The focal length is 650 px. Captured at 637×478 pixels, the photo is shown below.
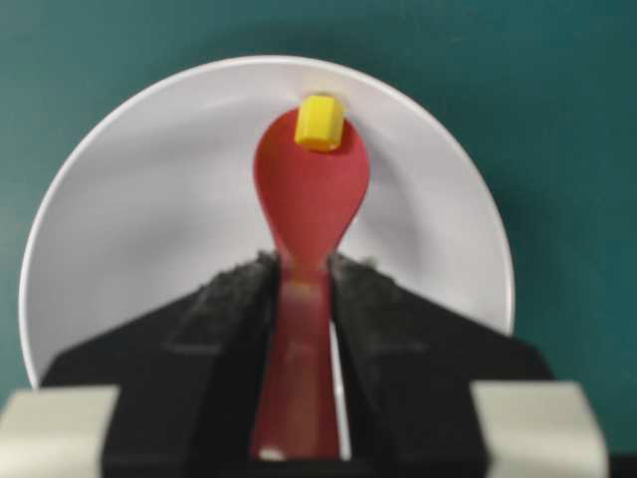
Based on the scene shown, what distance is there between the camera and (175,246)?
261 mm

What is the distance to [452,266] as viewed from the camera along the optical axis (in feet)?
0.75

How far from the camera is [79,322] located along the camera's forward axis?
0.22m

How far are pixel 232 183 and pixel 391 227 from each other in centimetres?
6.7

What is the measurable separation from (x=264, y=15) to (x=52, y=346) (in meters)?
0.18

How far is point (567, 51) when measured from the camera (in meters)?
0.30

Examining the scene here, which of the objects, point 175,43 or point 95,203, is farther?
point 175,43

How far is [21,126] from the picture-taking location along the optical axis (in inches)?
11.44

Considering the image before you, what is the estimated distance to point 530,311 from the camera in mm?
271

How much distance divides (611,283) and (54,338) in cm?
22.1

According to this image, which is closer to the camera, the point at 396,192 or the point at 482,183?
the point at 482,183

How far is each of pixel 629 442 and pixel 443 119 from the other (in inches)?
6.13

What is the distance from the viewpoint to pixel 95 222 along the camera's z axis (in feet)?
0.76

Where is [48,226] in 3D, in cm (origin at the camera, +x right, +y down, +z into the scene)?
(-8.8, -0.7, 21.4)

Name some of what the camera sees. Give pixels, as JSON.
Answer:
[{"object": "red spoon", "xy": [311, 199]}]

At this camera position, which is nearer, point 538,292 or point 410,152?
point 410,152

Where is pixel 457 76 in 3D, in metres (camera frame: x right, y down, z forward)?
(0.065, -0.078, 0.294)

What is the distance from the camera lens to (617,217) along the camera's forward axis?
0.28 meters
